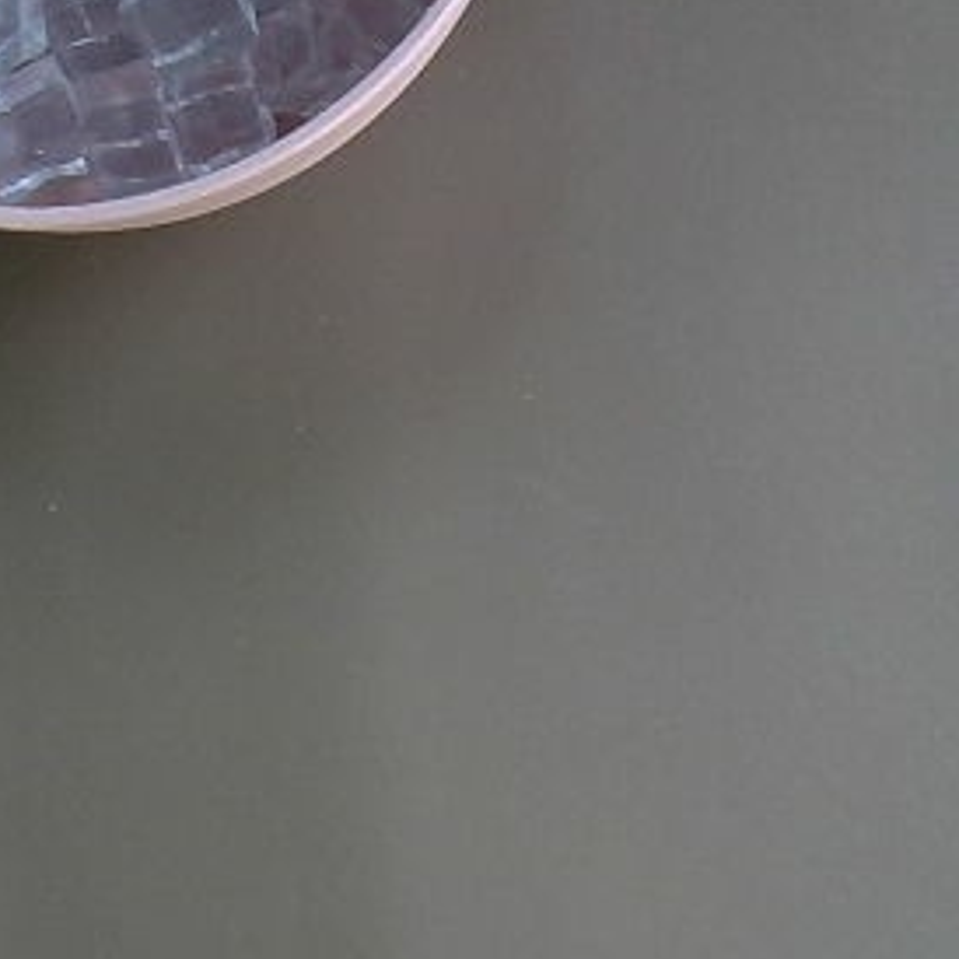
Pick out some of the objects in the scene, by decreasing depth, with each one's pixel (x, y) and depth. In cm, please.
1. clear ice cube: [127, 124], 35.4 cm
2. clear ice cube: [215, 110], 35.0 cm

